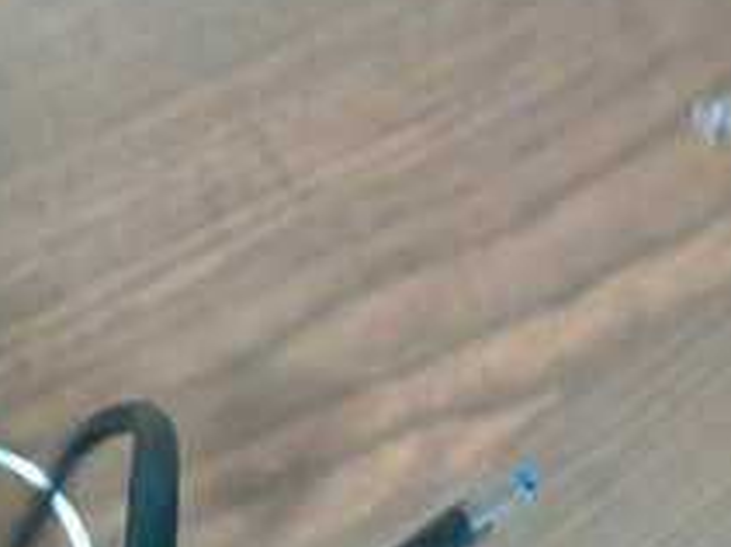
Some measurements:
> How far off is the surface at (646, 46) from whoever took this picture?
15.4 in
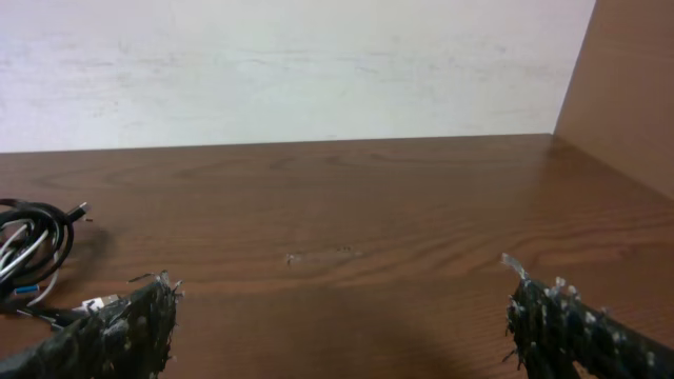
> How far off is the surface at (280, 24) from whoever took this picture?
20.6 in
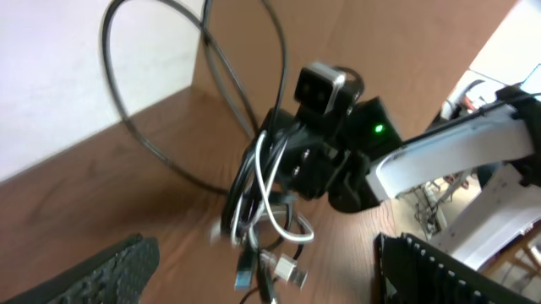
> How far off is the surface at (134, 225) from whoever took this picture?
20.0 in
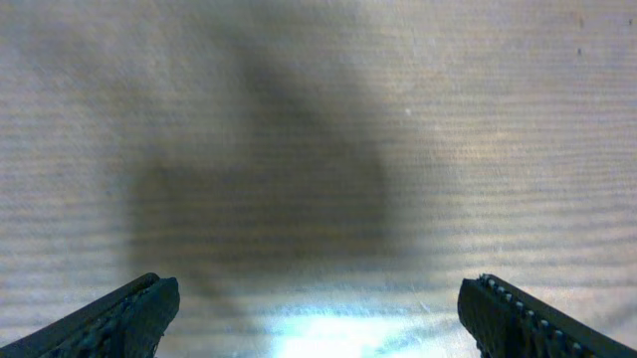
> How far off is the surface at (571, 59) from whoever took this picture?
6.8 in
